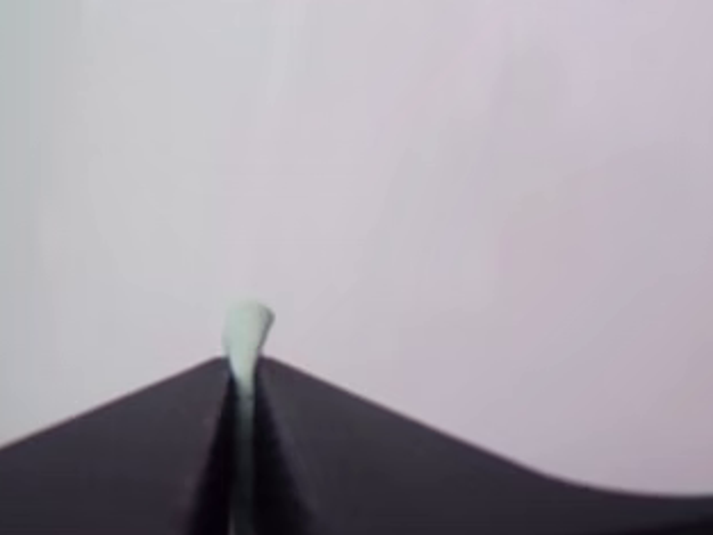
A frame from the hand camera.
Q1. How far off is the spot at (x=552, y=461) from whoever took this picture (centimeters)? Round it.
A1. about 74 centimeters

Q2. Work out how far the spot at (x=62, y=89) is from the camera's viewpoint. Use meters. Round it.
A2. about 0.54 meters

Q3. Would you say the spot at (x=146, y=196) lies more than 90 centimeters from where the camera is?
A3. nope

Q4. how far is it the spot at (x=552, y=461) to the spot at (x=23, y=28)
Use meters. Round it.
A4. about 0.61 meters

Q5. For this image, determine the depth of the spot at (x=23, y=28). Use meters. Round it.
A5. about 0.52 meters

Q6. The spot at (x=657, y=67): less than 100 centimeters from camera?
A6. yep

